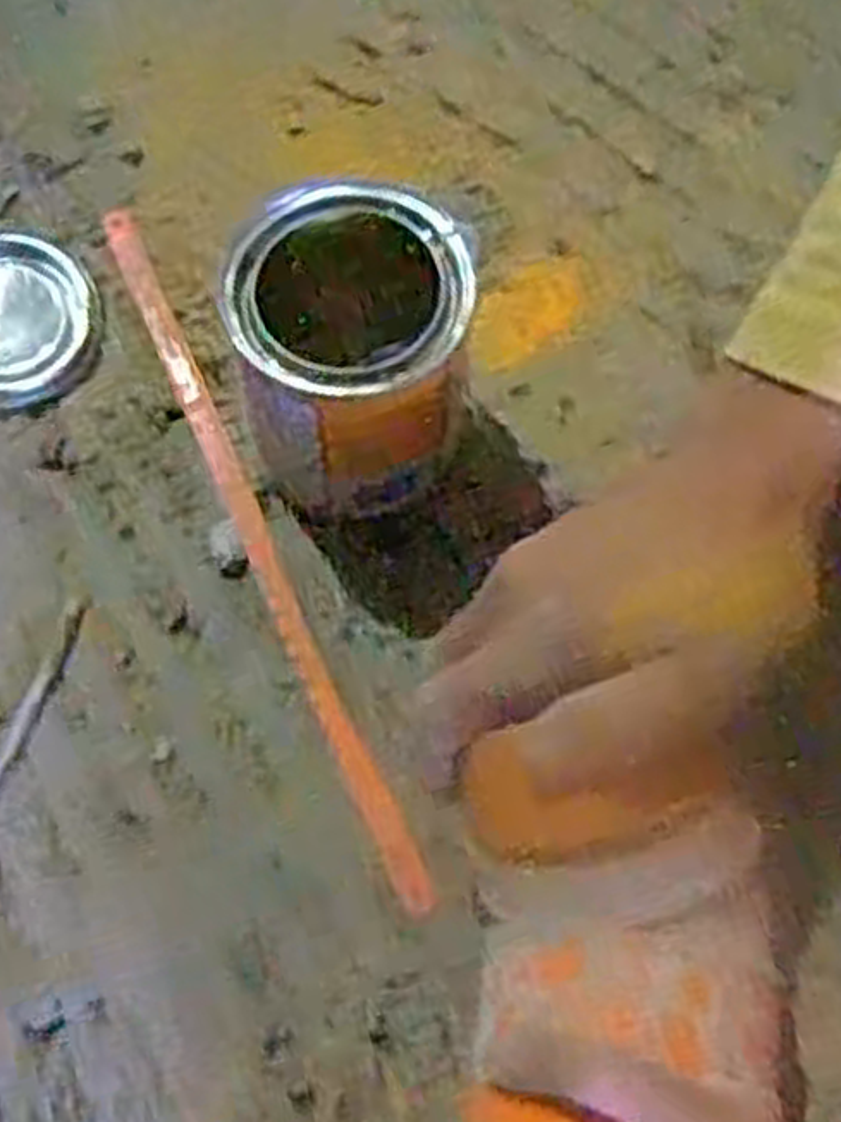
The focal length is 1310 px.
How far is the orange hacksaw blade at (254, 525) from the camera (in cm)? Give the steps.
Opposite edges: (108, 213), (423, 912)
Physical size ≈ 29.6 cm
Size in pixels = √((423 − 108)² + (912 − 213)²) = 767 px
Depth = focal length × physical size ÷ size in pixels = 1310 × 29.6 ÷ 767 = 50.6 cm
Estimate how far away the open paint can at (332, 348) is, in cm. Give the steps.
Opposite edges: (347, 178), (347, 518)
Physical size ≈ 12.3 cm
Size in pixels = 518 − 178 = 340 px
Depth = focal length × physical size ÷ size in pixels = 1310 × 12.3 ÷ 340 = 47.4 cm
